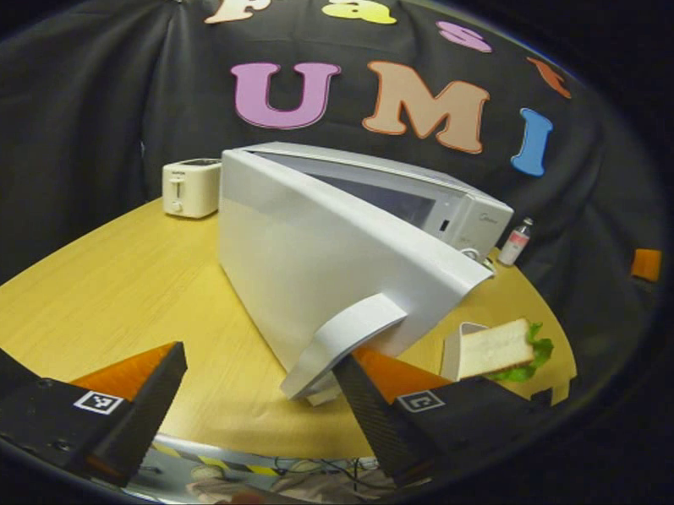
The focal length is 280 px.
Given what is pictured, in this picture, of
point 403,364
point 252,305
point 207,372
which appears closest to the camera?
point 403,364

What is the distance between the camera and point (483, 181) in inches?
27.18

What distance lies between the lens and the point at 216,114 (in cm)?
65.5

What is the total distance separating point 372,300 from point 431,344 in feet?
0.947

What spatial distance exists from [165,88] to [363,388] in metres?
0.975

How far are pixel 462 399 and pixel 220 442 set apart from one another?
21.5cm

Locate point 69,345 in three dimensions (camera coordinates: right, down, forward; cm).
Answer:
(-30.1, 13.4, 18.0)

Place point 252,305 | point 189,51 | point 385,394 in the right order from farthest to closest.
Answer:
point 189,51 → point 252,305 → point 385,394

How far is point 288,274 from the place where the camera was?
223mm

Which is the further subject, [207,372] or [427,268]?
[207,372]

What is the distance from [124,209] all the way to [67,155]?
0.323 m

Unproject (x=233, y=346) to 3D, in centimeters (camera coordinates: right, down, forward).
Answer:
(-11.5, 12.8, 28.2)

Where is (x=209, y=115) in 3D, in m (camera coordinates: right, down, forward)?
(-0.356, -0.484, 0.655)

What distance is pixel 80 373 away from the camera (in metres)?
0.160

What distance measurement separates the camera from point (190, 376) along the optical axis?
0.736 ft

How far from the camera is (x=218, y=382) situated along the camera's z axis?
0.231 metres

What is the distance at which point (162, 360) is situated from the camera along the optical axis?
0.099m

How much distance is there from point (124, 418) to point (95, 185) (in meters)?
0.806

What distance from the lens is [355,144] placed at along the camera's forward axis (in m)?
0.679

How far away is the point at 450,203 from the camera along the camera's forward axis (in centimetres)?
33.5

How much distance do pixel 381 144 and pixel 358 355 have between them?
677mm

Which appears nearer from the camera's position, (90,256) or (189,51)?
(90,256)

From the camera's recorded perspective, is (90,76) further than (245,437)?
Yes
